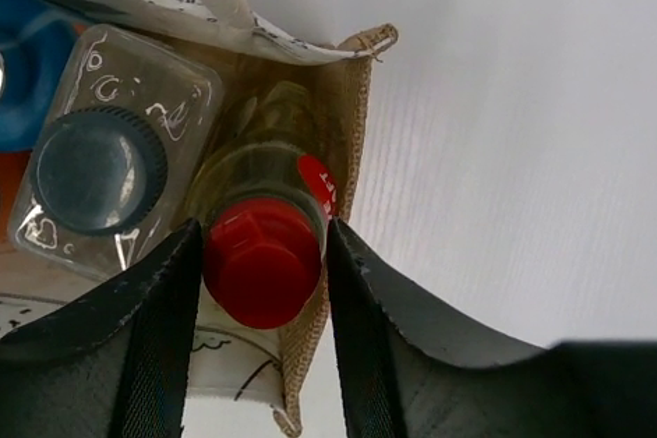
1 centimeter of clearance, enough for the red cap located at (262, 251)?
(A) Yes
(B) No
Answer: (B) No
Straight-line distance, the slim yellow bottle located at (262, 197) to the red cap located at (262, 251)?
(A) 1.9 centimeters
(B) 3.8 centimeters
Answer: (A) 1.9 centimeters
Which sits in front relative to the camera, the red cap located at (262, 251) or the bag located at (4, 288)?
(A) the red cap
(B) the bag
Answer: (A) the red cap
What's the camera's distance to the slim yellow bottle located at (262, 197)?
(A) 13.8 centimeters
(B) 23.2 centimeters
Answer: (A) 13.8 centimeters
